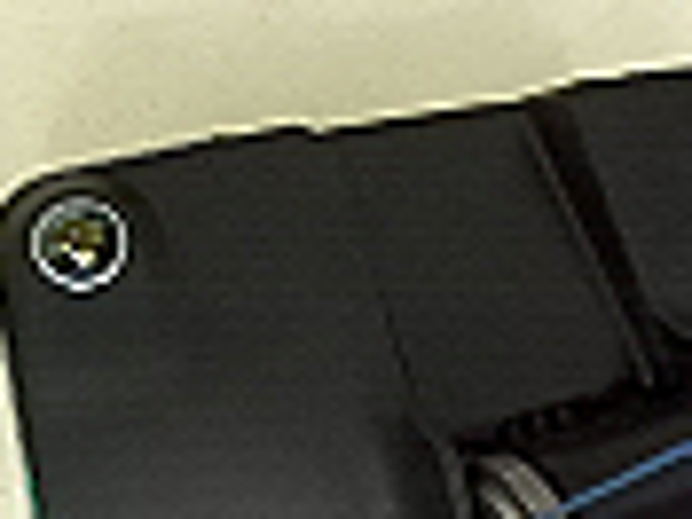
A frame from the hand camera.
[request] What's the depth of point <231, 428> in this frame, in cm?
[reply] 42.0 centimeters
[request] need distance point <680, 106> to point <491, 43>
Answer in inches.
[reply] 14.0 inches
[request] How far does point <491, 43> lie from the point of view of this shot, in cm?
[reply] 87.2 centimeters
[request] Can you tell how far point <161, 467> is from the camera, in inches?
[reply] 16.1 inches
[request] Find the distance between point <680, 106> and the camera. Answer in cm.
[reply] 55.9 centimeters
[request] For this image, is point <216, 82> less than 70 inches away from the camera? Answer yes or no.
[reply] yes
